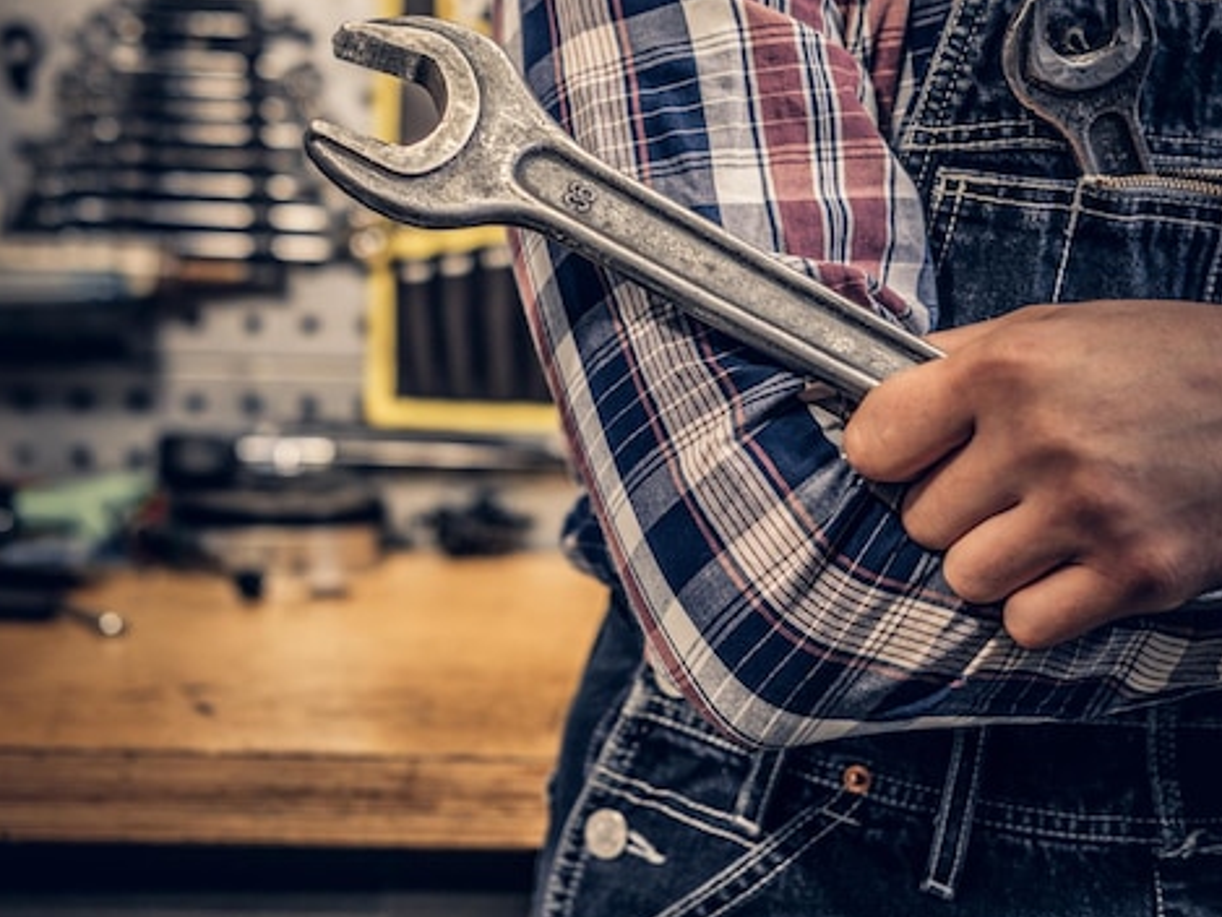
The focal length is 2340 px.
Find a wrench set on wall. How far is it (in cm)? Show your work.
Position in the image: (186, 134)
Endpoints: (61, 71), (345, 220)
Span in pixels = √((345 − 61)² + (220 − 71)²) = 321 px
Actual span ≈ 20.3 cm
Depth = focal length × actual span / span in pixels = 2340 × 20.3 / 321 = 148.0 cm
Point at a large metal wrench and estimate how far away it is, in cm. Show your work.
Position in the image: (582, 204)
Endpoints: (337, 53), (910, 366)
Span in pixels = √((910 − 337)² + (366 − 53)²) = 653 px
Actual span ≈ 20.2 cm
Depth = focal length × actual span / span in pixels = 2340 × 20.2 / 653 = 72.4 cm
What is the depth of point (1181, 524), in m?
0.665
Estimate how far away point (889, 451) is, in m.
0.687
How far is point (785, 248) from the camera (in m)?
0.729
